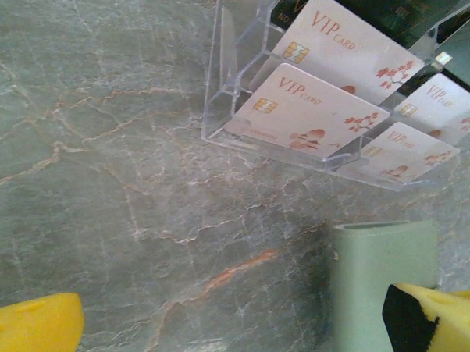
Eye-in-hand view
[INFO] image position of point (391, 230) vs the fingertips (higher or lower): higher
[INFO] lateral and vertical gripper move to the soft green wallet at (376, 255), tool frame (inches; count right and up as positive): (3.2, -1.5)
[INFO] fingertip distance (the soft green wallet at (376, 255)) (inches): 4.5
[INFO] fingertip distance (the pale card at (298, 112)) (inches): 4.5
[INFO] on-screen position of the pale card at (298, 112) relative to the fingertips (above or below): above
